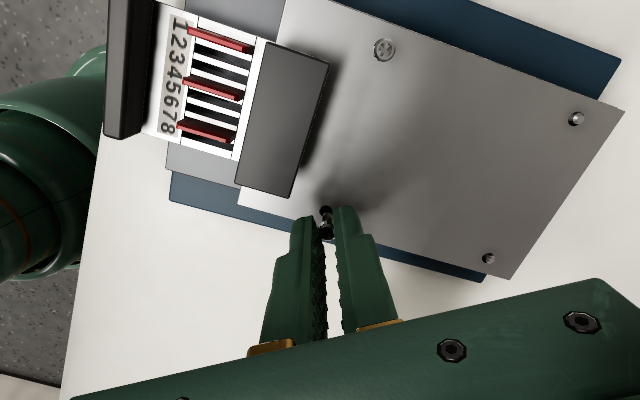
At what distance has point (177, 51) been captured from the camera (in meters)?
0.141

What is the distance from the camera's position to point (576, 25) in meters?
0.166

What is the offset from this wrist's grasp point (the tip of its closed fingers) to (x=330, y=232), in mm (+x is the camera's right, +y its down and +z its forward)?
(1, 1, -3)

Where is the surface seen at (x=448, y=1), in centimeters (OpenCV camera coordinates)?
(6.2, -9.5, 15.4)

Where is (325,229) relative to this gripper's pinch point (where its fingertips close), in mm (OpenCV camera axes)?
(-1, 0, -5)

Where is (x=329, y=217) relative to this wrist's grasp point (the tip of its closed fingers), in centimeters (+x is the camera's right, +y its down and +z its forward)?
(0.1, -0.5, 0.4)

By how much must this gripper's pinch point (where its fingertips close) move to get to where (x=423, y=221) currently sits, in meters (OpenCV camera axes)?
(0.051, -0.003, 0.018)

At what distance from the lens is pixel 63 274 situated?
125.9 centimetres

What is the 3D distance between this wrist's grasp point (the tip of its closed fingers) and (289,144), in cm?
4.7

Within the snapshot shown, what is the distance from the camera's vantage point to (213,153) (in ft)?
0.524

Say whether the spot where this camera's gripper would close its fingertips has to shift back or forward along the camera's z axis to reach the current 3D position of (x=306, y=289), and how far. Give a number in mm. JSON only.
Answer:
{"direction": "back", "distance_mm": 51}

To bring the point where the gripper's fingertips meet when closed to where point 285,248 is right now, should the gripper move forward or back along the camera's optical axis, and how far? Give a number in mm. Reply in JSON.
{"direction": "forward", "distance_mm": 68}

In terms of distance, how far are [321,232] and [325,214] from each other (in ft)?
0.050

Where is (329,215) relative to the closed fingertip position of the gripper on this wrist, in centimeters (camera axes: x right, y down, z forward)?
(0.1, -0.6, 0.6)

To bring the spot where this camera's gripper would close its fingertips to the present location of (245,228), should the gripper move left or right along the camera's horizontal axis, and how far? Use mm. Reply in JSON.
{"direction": "left", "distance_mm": 53}

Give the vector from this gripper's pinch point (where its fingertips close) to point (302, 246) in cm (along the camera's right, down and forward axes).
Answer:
(-1.1, 0.4, -2.8)

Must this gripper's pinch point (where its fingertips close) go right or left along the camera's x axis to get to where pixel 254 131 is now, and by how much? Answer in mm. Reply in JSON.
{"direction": "left", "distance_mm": 29}

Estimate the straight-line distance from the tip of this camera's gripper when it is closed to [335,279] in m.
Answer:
0.090
